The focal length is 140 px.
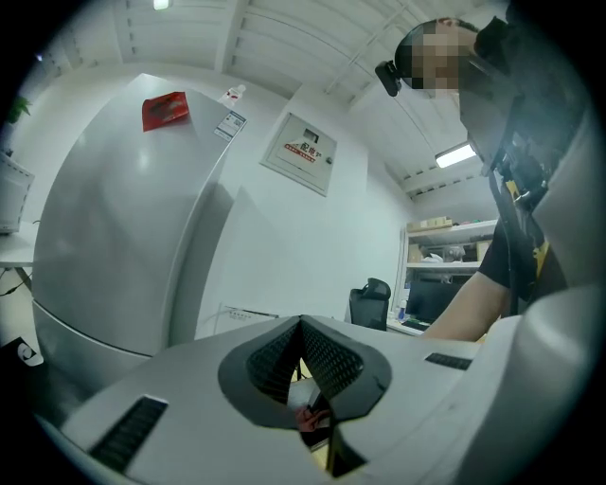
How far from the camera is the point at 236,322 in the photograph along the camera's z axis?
61.6 centimetres

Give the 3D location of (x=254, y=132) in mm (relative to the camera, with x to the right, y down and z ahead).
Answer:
(-386, -899, 943)

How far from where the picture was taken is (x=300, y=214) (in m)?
0.836

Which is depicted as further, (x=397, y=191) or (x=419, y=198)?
(x=419, y=198)

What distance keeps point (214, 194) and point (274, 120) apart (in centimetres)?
88.3

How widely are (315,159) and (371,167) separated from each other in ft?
3.737

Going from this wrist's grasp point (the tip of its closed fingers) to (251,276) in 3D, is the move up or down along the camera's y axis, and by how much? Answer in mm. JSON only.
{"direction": "down", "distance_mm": 110}

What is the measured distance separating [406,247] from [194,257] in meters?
2.252

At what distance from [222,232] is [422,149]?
2.477 m

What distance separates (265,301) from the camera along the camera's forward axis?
27.64 inches

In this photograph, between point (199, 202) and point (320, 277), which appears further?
point (320, 277)

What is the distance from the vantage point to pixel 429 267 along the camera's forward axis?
1393 mm

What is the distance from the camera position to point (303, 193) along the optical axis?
85.7 centimetres

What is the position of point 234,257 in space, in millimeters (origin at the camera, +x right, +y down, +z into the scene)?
(-330, 66, 654)

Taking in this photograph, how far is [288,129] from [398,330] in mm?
1823

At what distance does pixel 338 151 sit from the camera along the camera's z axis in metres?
1.042

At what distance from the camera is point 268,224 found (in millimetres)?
745

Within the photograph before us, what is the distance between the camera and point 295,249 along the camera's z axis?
31.68 inches

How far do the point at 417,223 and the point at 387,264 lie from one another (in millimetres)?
696

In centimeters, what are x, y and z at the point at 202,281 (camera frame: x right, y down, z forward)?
(-58.7, 22.4, 72.3)

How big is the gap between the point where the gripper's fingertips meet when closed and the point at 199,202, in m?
0.470

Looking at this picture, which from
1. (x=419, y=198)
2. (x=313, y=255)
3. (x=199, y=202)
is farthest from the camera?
(x=419, y=198)

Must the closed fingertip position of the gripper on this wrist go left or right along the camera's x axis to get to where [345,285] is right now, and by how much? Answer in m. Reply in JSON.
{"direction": "right", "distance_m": 0.291}

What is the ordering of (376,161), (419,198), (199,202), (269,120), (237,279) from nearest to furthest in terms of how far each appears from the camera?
(199,202) → (237,279) → (269,120) → (376,161) → (419,198)

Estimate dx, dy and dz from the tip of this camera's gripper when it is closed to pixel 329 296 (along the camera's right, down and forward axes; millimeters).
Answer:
(166, 293, 774)

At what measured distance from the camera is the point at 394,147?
1.539 meters

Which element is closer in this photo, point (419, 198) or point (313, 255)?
point (313, 255)
